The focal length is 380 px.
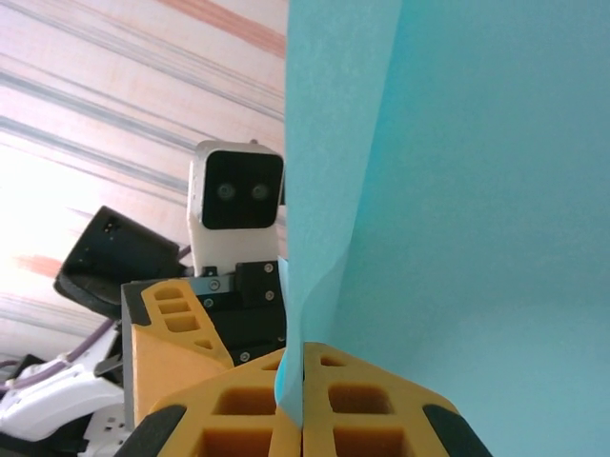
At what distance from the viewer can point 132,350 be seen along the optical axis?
12.4 centimetres

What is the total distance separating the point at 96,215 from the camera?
232mm

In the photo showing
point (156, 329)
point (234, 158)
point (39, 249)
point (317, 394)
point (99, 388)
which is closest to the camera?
point (317, 394)

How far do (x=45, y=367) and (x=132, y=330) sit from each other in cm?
33.2

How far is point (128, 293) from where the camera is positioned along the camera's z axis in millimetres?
144

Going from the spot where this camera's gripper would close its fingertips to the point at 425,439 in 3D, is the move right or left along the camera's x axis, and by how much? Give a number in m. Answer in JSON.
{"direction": "right", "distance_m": 0.017}

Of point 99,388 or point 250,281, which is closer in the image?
point 250,281

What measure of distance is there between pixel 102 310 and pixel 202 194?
0.132 metres

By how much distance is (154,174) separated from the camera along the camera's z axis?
0.670 m

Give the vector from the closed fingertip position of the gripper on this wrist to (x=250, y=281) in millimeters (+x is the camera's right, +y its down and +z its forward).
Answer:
(-28, -5, 104)

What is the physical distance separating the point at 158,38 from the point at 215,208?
21.78 inches

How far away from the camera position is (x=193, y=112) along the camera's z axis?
0.652m

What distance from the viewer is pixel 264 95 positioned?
0.659 meters

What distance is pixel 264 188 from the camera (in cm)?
19.8

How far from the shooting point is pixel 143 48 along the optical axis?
0.614m

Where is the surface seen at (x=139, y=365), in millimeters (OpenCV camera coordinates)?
(-53, 45, 121)

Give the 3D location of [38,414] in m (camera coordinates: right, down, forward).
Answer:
(-0.252, 0.180, 0.356)

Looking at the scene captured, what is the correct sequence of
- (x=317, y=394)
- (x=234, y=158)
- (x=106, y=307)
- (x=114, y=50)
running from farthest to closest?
(x=114, y=50), (x=106, y=307), (x=234, y=158), (x=317, y=394)

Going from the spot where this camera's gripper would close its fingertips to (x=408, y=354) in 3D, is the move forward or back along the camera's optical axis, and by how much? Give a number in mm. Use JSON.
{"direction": "forward", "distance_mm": 56}

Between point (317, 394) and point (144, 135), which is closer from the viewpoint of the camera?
point (317, 394)

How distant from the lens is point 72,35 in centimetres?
59.5

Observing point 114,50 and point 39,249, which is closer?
point 114,50

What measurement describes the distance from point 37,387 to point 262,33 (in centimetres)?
58.4

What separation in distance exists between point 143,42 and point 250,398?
26.88 inches

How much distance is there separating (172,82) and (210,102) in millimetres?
70

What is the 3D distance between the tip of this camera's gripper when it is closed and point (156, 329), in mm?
58

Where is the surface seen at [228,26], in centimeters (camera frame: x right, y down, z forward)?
(-12.4, -33.4, 62.2)
